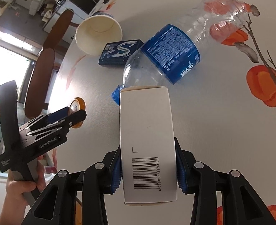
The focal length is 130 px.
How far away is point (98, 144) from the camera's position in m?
0.23

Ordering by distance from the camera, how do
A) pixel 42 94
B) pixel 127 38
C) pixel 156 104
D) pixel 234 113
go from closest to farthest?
pixel 156 104
pixel 234 113
pixel 127 38
pixel 42 94

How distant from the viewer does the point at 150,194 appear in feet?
0.27

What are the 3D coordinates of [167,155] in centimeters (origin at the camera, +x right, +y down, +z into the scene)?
(2.1, 3.1, 8.9)

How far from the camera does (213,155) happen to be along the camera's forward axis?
0.13m

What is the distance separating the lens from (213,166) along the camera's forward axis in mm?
127

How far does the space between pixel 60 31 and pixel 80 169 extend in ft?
3.34

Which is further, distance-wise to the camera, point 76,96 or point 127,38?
point 76,96

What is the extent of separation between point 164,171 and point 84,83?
0.28 meters

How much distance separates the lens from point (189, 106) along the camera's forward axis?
0.510 feet

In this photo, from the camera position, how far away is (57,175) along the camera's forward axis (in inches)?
2.65

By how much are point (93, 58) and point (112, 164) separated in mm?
290

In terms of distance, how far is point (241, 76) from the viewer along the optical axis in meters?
0.12

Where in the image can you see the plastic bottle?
(168, 57)

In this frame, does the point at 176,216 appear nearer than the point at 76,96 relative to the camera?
Yes

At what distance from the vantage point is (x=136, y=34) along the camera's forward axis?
23.3cm

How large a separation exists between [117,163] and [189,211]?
0.451 ft

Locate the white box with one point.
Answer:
[147,141]

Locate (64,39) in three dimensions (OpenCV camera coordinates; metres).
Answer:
(-1.105, -1.044, 1.408)
